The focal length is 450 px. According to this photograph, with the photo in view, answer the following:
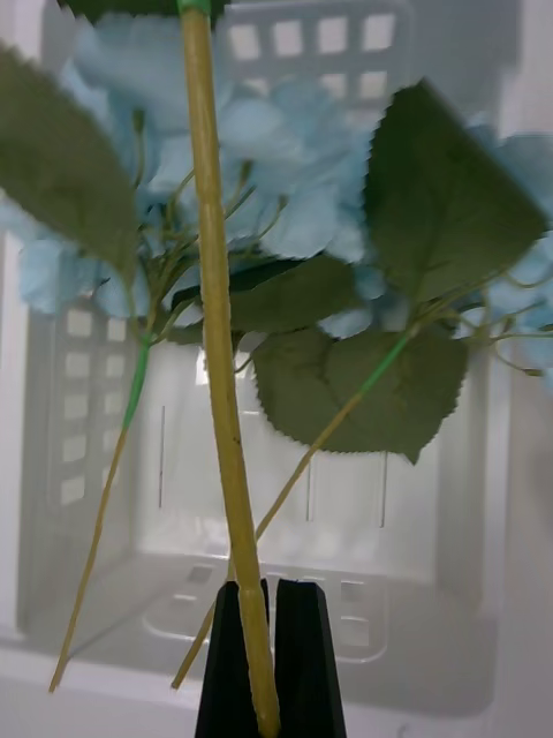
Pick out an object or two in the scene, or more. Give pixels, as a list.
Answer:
- blue flowers (278, 195)

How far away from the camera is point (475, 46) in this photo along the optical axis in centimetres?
25.3

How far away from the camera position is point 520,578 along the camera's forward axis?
302mm

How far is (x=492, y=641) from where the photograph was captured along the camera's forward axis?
242 millimetres

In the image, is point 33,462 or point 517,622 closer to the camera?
point 33,462

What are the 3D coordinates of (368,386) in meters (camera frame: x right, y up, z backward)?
(0.061, -0.011, -0.292)

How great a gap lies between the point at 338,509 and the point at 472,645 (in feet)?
0.352

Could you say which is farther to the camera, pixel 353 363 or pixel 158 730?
pixel 158 730

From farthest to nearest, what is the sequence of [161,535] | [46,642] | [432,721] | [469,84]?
[161,535] > [469,84] > [46,642] > [432,721]

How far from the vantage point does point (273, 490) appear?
317 mm

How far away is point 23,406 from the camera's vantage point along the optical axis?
239mm

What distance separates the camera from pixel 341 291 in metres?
0.249

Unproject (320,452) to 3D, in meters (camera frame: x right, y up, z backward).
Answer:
(0.032, -0.058, -0.312)

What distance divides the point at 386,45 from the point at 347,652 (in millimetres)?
337

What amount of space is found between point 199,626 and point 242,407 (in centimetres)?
13.8

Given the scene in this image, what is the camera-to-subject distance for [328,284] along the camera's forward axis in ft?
0.799

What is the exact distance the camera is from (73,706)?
1.143 feet

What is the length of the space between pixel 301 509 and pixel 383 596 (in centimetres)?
7.5
